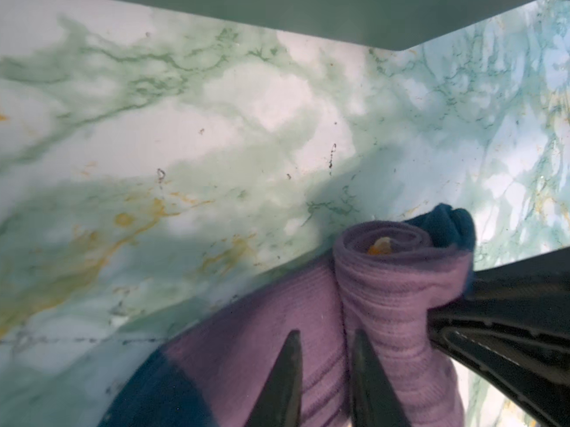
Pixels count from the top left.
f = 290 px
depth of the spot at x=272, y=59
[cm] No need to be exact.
About 12 cm from the camera.

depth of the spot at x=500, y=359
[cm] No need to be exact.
About 12 cm from the camera.

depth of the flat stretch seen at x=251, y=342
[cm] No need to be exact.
About 12 cm from the camera.

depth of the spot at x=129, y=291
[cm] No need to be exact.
About 11 cm from the camera.

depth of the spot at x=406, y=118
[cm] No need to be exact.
About 16 cm from the camera.

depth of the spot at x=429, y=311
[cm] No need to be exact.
About 12 cm from the camera.

